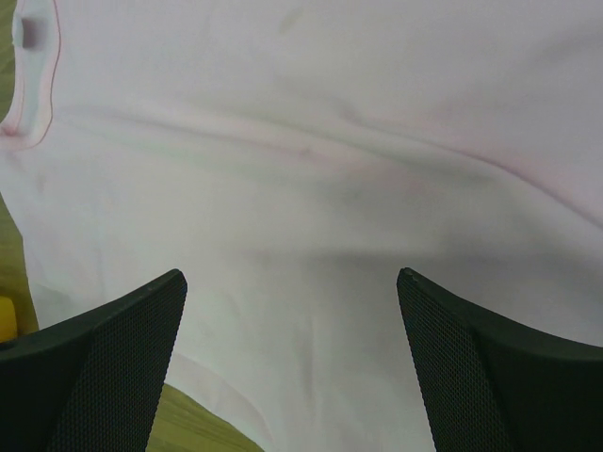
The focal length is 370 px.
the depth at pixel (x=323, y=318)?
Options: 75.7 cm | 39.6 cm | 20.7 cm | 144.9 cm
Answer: 20.7 cm
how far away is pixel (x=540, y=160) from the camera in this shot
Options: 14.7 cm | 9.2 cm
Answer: 14.7 cm
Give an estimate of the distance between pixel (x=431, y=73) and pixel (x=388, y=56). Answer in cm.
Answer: 2.2 cm.
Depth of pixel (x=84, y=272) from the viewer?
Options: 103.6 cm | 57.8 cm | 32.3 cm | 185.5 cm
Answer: 32.3 cm
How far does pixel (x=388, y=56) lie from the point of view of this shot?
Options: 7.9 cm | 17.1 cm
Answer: 17.1 cm
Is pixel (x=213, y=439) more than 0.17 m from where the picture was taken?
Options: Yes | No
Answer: Yes
